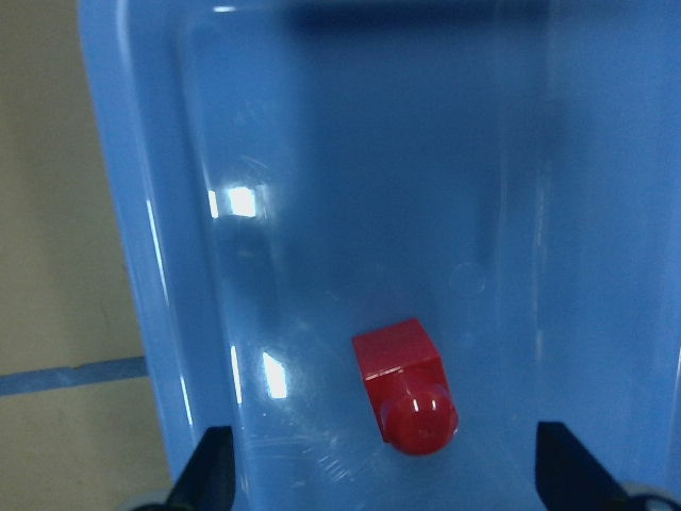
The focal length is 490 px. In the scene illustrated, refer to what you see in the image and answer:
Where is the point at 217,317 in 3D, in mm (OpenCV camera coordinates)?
(-52, 25, 205)

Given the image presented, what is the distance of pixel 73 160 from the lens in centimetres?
18.7

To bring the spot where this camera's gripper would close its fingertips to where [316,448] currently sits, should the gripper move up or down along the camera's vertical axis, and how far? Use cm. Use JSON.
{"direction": "down", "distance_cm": 3.3}

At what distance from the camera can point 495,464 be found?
0.807 ft

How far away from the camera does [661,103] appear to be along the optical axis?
0.669ft

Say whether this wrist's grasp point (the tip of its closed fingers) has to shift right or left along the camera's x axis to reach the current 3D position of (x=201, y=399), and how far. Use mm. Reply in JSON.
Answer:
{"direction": "left", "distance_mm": 69}

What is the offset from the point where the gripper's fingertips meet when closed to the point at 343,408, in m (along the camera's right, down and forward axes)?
(-0.012, 0.012, 0.068)

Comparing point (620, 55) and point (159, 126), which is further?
point (620, 55)

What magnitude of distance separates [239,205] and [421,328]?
9.1 cm

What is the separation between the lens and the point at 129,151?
16.1 cm

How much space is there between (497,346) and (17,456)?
22.2 centimetres

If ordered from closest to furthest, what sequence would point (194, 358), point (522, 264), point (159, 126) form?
point (159, 126)
point (194, 358)
point (522, 264)

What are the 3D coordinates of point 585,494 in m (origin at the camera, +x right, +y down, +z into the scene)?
(0.056, 0.055, 0.114)

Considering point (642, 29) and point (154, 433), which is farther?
point (154, 433)

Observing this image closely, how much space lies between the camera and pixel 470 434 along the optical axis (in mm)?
240

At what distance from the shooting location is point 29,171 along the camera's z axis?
0.612 feet

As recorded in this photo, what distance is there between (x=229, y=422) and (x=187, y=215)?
94 mm

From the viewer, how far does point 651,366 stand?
23.8 centimetres

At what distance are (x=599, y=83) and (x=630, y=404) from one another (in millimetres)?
155

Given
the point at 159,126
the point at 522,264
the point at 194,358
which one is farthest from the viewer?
the point at 522,264

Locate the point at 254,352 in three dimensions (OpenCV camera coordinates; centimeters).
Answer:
(-3.9, 4.2, 21.5)

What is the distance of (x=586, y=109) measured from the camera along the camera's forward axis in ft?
0.660

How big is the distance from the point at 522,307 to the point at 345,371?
0.085m

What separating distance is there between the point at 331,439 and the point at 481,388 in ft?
0.245

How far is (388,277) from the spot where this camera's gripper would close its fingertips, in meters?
0.072

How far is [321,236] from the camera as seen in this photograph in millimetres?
205
